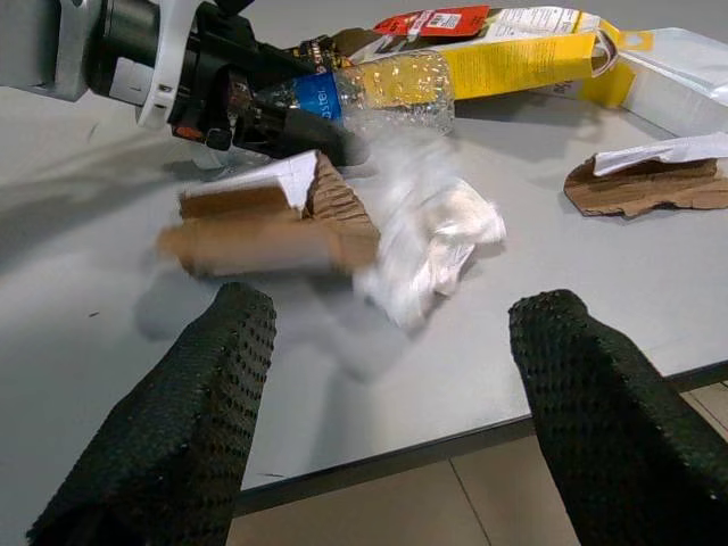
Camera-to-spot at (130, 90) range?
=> Approximately 20.4 cm
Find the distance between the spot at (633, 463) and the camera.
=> Approximately 6.2 cm
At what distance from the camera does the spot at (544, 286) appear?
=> Approximately 20.2 cm
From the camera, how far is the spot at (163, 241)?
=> Approximately 18.3 cm
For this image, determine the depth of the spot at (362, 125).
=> Approximately 25.8 cm
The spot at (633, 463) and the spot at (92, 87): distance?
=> Approximately 24.2 cm
